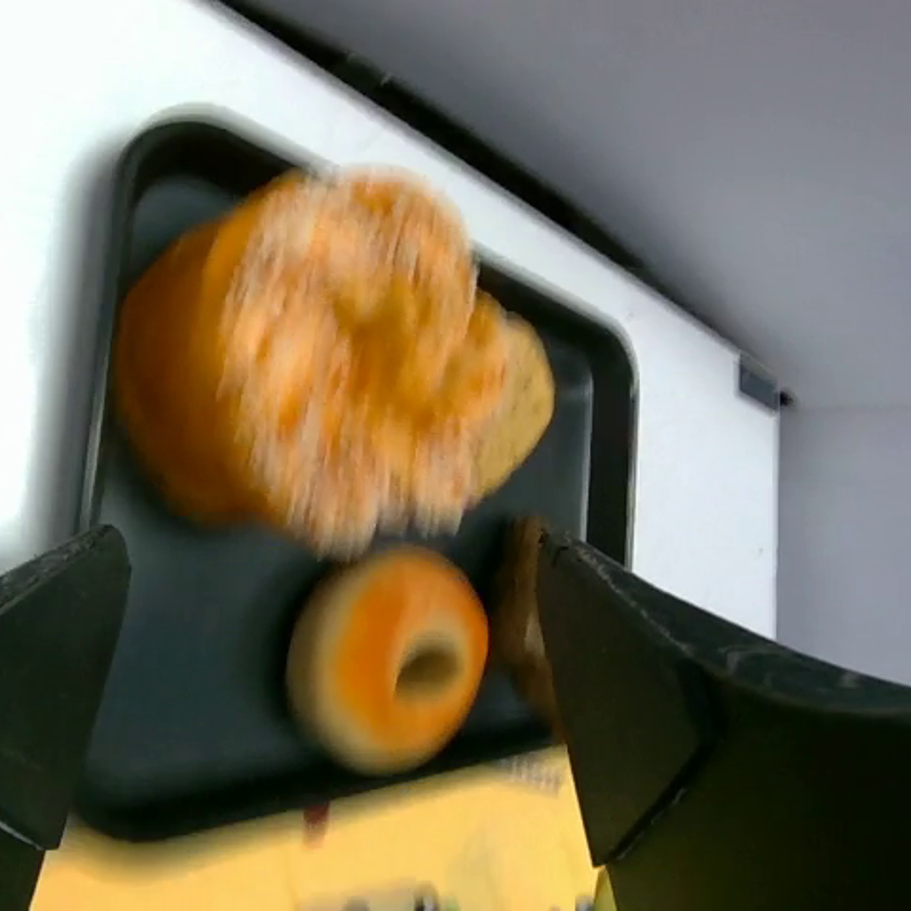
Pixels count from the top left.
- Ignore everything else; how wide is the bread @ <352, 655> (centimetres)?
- 9.2 centimetres.
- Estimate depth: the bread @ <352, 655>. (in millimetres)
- 270 millimetres.
